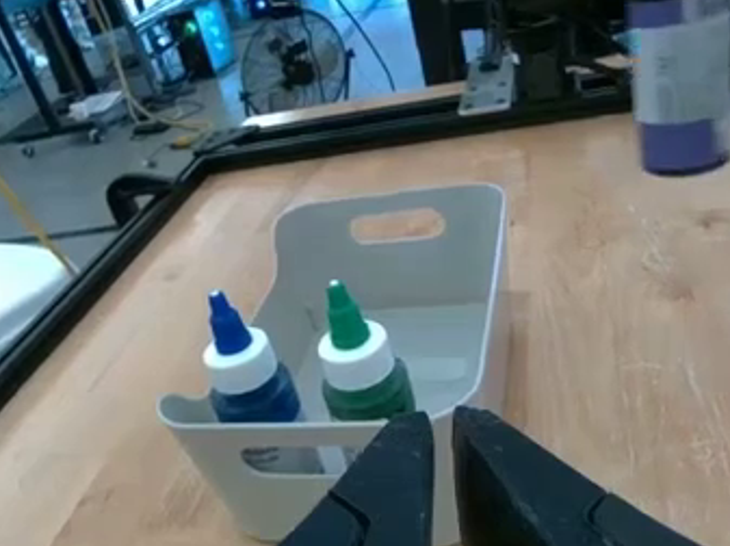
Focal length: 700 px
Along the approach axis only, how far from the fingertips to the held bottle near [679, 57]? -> approx. 0.178 m
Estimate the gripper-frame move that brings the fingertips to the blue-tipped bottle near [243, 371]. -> 0.061 m to the left; 0.064 m down; 0.156 m forward
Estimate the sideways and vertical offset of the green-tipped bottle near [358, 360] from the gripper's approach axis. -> 0.015 m to the left; 0.053 m down
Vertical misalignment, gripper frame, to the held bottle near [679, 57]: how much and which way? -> 0.054 m up
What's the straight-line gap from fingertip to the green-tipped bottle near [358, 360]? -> approx. 0.153 m
